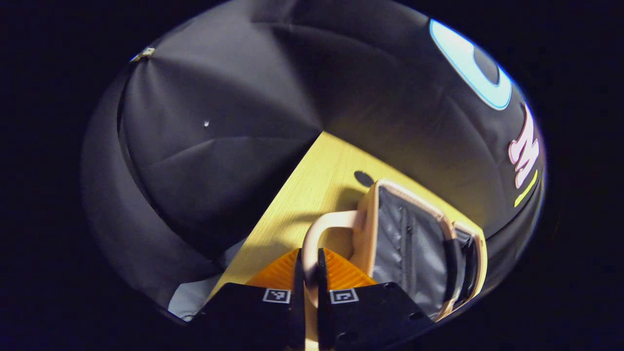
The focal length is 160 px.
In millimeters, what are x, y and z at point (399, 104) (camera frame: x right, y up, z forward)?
(180, 172, 247)

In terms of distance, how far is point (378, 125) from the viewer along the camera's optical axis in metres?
0.309

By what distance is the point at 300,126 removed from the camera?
36.8 centimetres

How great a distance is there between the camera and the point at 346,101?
283mm

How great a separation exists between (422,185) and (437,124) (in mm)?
250

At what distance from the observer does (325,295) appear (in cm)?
6.6

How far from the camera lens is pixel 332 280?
8.3 centimetres

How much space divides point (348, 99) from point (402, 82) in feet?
0.406

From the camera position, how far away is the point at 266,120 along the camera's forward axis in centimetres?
32.2

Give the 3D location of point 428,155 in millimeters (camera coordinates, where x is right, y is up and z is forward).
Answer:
(303, 69, 318)

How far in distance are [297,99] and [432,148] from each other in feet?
1.150

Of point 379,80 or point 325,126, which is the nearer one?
point 379,80

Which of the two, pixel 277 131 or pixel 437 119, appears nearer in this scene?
pixel 437 119

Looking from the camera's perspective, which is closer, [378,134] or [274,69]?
[274,69]

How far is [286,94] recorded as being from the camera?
28.5cm

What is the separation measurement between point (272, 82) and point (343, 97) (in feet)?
0.493

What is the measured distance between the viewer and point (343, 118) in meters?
0.326

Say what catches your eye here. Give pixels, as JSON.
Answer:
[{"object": "suitcase handle", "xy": [321, 229]}]
